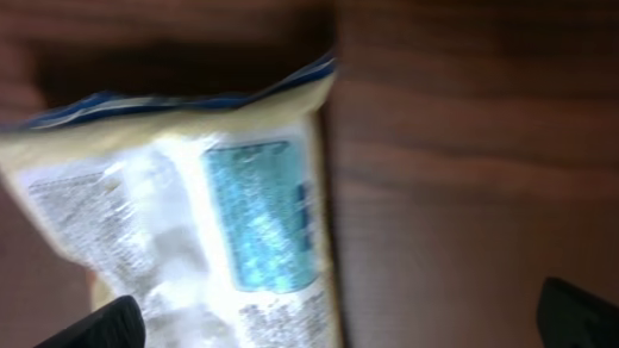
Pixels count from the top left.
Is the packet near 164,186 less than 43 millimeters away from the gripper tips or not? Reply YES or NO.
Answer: NO
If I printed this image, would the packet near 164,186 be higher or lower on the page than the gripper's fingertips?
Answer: higher
